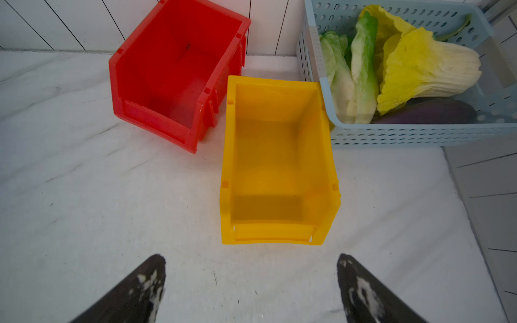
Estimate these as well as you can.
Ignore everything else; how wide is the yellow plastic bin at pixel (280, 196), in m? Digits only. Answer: 0.120
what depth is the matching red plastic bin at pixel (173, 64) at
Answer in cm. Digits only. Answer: 30.1
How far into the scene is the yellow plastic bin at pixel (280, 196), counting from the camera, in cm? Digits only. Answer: 25.5
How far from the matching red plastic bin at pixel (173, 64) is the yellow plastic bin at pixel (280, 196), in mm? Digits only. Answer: 265
